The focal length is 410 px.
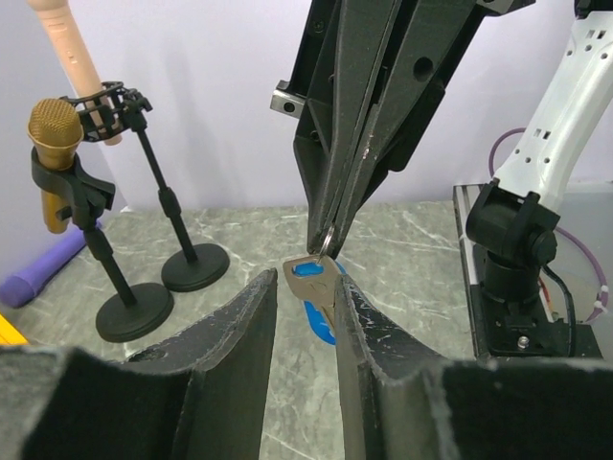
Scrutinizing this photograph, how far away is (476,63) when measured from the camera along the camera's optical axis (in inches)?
24.92

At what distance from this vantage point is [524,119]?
66.3 centimetres

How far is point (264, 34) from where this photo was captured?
0.673 metres

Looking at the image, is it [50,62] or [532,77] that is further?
[50,62]

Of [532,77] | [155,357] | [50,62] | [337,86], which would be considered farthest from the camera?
[50,62]

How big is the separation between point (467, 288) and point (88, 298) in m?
0.578

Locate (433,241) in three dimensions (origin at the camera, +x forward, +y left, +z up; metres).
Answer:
(0.640, -0.199, -0.019)

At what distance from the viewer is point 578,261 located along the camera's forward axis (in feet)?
1.787

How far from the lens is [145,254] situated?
2.473 feet

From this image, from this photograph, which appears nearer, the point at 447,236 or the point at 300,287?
the point at 300,287

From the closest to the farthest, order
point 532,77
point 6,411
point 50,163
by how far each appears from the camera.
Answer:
point 6,411
point 50,163
point 532,77

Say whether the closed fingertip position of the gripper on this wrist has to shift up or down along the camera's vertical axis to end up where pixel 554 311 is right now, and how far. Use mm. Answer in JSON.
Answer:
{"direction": "down", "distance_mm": 81}

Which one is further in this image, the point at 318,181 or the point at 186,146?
the point at 186,146

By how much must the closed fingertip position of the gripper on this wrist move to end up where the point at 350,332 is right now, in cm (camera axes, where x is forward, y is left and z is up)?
(-5.8, -1.0, -0.4)

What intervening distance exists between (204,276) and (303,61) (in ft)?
1.608

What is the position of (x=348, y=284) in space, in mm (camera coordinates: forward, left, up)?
(129, -13, -17)

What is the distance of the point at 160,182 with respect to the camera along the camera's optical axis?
23.41 inches

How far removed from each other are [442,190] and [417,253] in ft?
0.676

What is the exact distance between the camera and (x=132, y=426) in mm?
46

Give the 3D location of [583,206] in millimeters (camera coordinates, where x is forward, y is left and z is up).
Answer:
(642, -445, 38)

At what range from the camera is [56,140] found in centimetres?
42.7

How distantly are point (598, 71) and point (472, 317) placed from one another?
0.292 metres

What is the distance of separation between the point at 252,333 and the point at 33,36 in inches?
34.26

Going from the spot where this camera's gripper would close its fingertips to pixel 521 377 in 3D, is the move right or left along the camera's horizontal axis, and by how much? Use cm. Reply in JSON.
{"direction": "right", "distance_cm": 1.8}

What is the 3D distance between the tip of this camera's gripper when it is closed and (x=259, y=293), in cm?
3.4

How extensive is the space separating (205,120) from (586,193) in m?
0.687

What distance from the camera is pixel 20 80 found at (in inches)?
28.08
